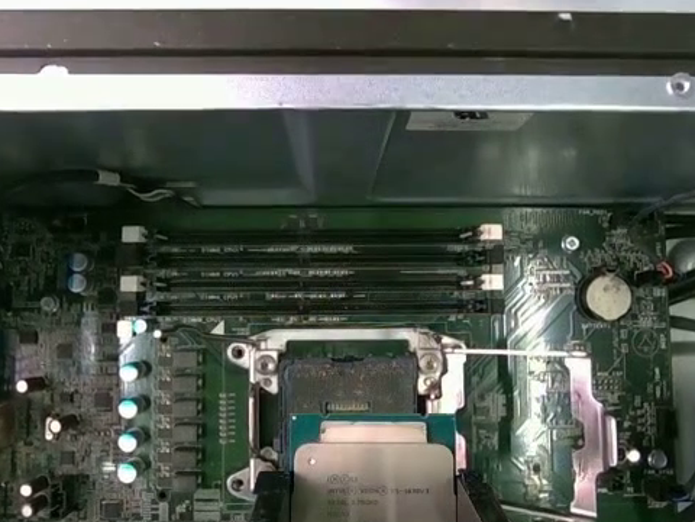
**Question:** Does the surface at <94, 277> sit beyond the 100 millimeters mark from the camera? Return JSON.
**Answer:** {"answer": true}

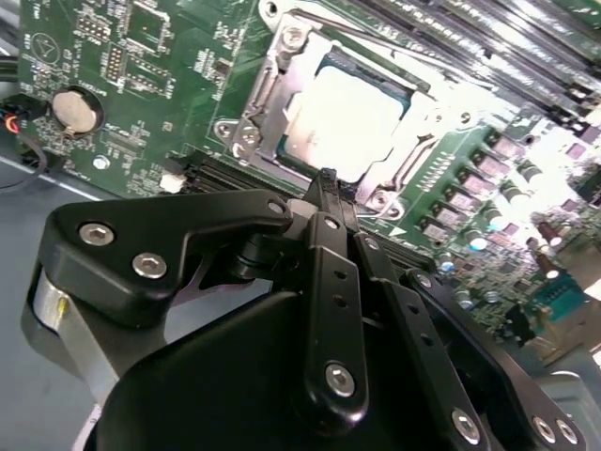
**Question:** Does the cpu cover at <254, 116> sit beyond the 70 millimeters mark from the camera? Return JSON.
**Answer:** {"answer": true}

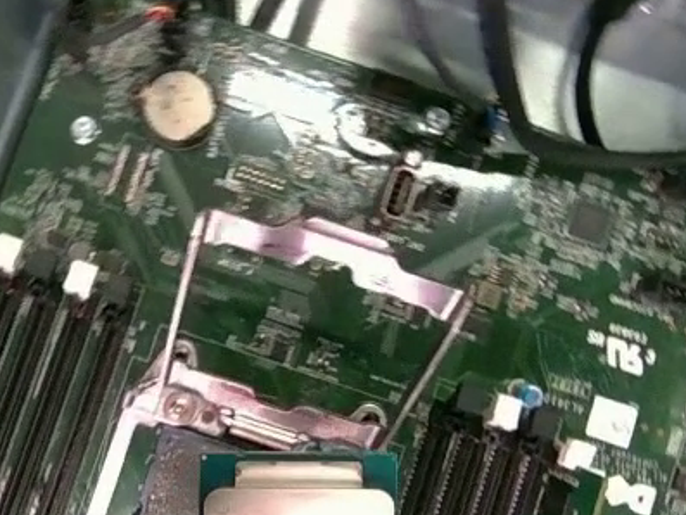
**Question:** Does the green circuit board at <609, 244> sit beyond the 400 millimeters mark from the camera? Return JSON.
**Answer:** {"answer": false}

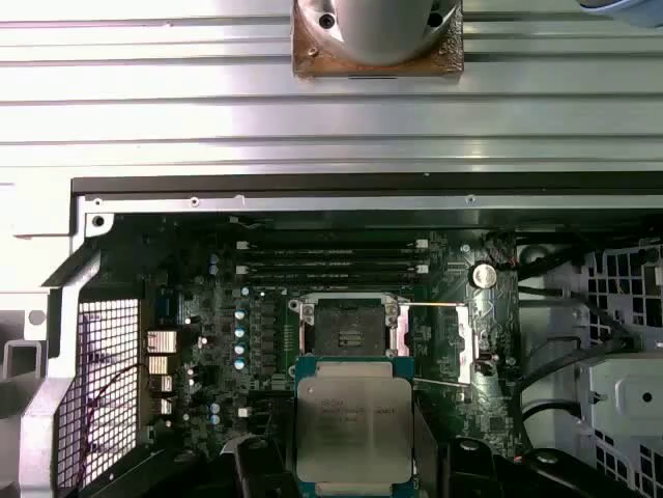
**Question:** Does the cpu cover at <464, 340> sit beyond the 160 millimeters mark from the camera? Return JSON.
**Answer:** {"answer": true}

